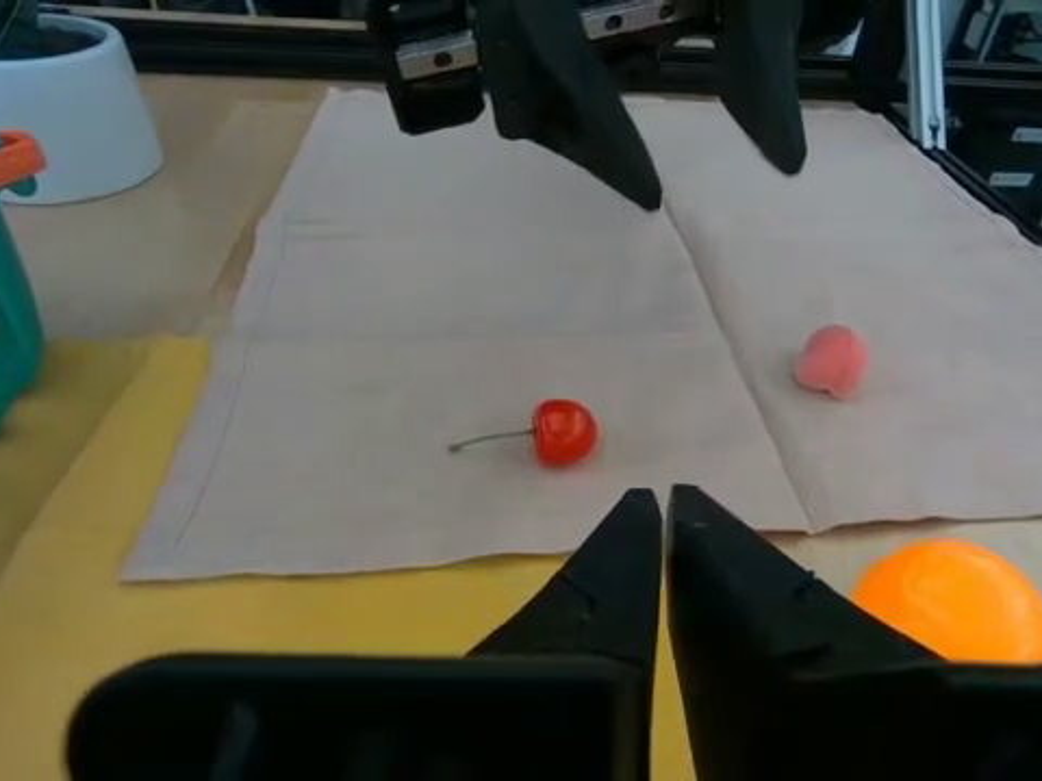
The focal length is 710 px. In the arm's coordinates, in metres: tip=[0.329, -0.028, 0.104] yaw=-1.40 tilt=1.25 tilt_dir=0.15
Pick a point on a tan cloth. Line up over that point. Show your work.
Tan cloth: at (467, 289)
Spot straight below the gripper: below the image
Offset right in the image ≈ -0.067 m
Offset up in the image ≈ 0.234 m
Image right, in the arm's axes = (cos(yaw), sin(yaw)) = (cos(-1.40), sin(-1.40)) = (0.170, -0.985)
Image up, in the arm's axes = (-sin(yaw), cos(yaw)) = (0.985, 0.170)
Move = offset right × image right + offset up × image up = -0.067 × (0.170, -0.985) + 0.234 × (0.985, 0.170) = (0.219, 0.106) m
Target = tip + move = (0.329, -0.028) + (0.219, 0.106) = (0.548, 0.078) m
Distance to move = √(0.219² + 0.106²) = 0.243 m
Already lined up (within 0.02 m)? 0.243 ≥ 0.02, so no
